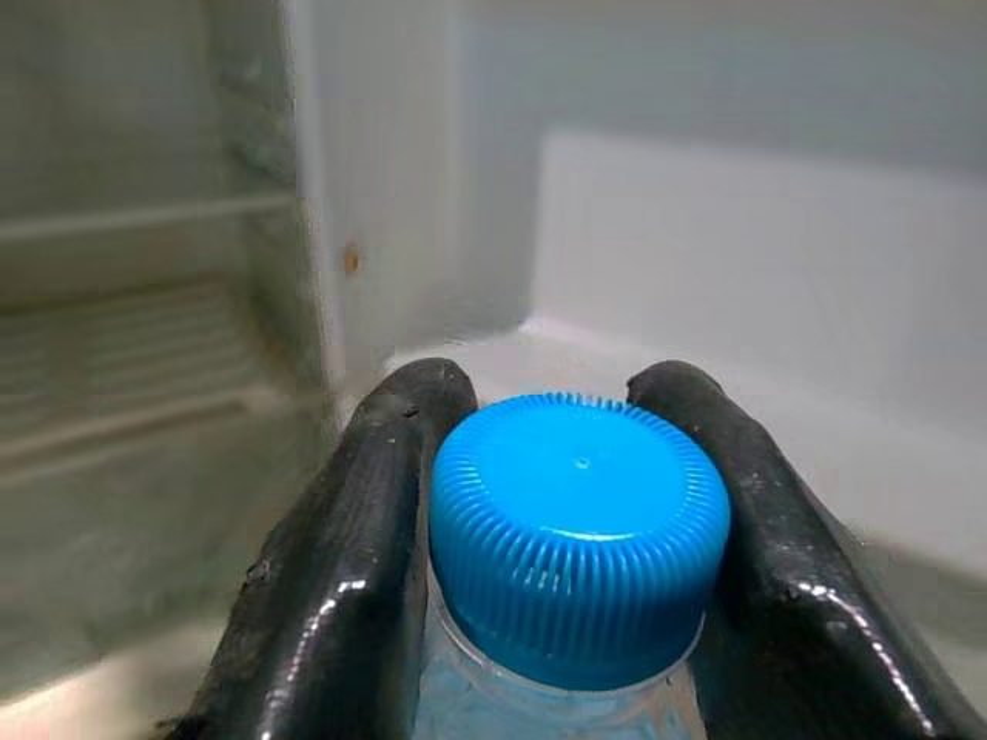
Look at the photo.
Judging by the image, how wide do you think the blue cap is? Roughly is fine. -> 0.03m
